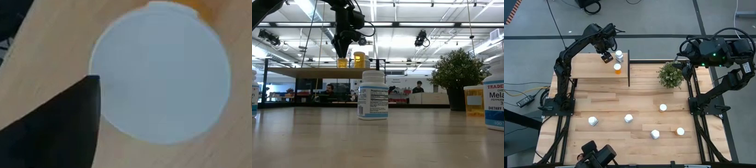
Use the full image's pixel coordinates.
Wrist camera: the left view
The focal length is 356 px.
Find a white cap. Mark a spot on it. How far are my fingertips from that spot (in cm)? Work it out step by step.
Where the fingertips would meet: at (184, 96), depth ≈ 11.0 cm
White cap: at (162, 86), depth ≈ 10.6 cm
Ahead = object depth - fingertip depth = 10.6 - 11.0 = -0.4 cm
Right of the fingertips ≈ -0.7 cm
Down from the fingertips ≈ -0.3 cm
Straight-line distance = √(ahead² + right² + down²) = √((-0.4)² + (-0.7)² + (-0.3)²) = 0.9 cm
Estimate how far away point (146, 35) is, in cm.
10.3
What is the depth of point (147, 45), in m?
0.104
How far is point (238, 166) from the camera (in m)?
0.187
